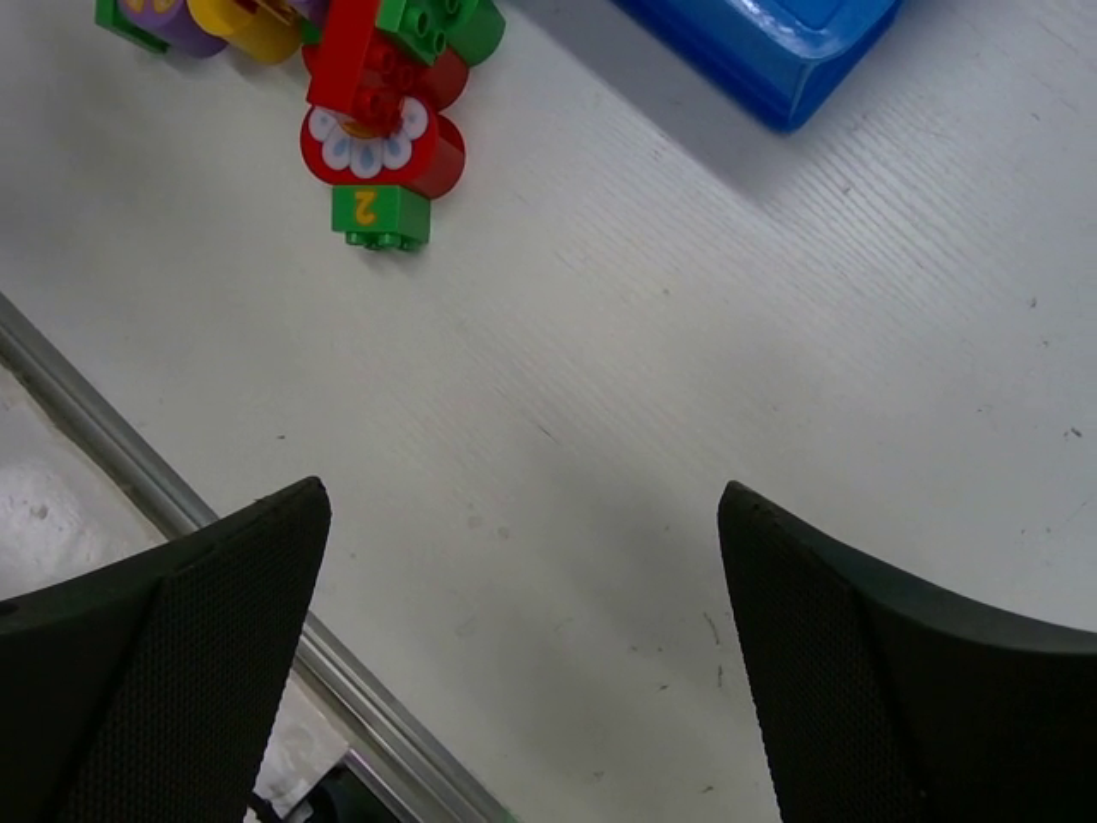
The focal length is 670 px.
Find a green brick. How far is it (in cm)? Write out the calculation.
Pixel: (379, 218)
Opposite edges: (333, 217), (429, 217)
Apparent size = 429 − 333 = 96 px
True size ≈ 4.1 cm
Distance = focal length × true size / apparent size = 670 × 4.1 / 96 = 28.6 cm
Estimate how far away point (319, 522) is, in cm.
14.6
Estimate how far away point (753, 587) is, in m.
0.124
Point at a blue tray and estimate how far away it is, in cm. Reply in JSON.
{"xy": [779, 55], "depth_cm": 20.8}
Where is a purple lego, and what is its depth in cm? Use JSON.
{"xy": [180, 26], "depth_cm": 30.0}
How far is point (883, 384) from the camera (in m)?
0.267
